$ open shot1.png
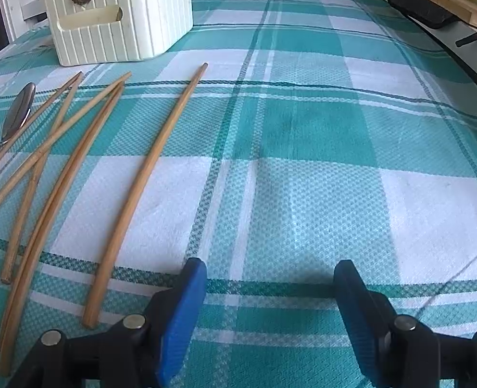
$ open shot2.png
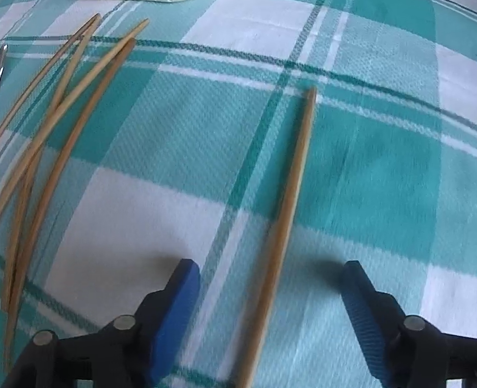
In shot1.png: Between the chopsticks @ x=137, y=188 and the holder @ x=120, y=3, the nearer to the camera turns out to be the chopsticks.
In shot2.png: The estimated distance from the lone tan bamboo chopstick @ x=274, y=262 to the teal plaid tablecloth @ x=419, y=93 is 13.6 cm.
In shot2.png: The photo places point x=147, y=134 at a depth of 15.5 cm.
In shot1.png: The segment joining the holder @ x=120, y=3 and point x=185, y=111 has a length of 14.9 cm.
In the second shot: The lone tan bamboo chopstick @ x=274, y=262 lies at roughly 12.3 cm from the camera.
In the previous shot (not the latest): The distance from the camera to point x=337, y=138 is 18.4 cm.
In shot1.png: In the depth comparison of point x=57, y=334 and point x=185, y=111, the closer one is point x=57, y=334.
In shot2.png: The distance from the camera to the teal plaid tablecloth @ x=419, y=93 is 15.2 cm.
